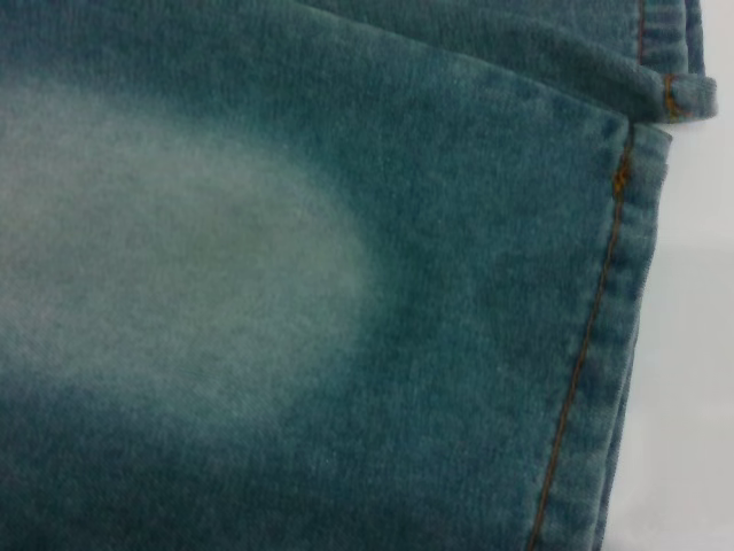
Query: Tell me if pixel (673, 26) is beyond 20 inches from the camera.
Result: No
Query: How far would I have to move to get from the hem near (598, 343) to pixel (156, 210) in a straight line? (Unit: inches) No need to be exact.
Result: 6 inches
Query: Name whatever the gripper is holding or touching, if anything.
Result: nothing visible; no gripper is in view
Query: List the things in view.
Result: folded blue denim garment, white surface
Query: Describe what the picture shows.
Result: A close-up of a blue denim garment with a faded patch and orange-brown stitching along its hem, lying on a white surface.
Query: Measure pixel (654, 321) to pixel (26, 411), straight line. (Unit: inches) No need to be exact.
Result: 8 inches
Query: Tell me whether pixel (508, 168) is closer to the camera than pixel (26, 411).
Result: No
